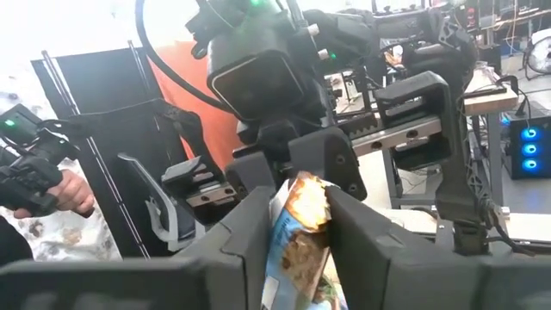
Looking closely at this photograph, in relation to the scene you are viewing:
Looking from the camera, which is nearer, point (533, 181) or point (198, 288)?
point (198, 288)

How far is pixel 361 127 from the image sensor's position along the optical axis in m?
0.16

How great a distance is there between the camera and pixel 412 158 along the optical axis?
6.95 inches

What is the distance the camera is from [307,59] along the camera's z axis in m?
0.16

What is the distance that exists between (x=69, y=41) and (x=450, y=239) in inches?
70.34

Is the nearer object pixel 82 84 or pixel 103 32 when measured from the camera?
pixel 82 84

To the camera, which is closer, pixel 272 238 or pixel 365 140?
pixel 272 238

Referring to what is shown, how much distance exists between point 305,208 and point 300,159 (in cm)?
6.4

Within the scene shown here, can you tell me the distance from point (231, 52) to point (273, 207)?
0.10 m

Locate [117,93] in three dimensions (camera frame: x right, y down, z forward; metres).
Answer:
(-0.979, -0.372, 1.726)

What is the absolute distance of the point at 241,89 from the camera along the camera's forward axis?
16.3 cm

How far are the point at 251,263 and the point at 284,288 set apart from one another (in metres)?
0.03

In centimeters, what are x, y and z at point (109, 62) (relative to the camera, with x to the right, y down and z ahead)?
(-101.7, -55.9, 170.6)

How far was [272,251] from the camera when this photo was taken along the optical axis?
0.292 feet

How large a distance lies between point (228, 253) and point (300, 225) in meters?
0.03

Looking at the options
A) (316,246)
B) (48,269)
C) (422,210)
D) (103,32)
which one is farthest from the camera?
(103,32)

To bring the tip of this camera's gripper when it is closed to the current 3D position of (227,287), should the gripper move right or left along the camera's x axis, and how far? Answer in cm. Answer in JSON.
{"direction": "left", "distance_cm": 1.8}

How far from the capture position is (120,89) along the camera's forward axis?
1764mm

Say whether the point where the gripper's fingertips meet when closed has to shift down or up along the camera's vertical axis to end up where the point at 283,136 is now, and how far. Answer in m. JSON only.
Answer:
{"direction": "up", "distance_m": 0.028}

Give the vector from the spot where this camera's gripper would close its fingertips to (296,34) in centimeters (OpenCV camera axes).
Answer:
(0.2, -8.5, 4.6)

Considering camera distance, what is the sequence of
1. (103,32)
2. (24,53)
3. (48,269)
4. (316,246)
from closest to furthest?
1. (48,269)
2. (316,246)
3. (24,53)
4. (103,32)

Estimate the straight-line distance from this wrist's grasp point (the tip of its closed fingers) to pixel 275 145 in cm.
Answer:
6.2

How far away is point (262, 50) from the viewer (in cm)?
14.9

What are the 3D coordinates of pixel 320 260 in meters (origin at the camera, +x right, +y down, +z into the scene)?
(0.015, 0.035, 0.091)

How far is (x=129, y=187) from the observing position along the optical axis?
1564 millimetres

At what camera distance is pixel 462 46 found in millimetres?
371

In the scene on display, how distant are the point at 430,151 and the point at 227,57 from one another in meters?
0.14
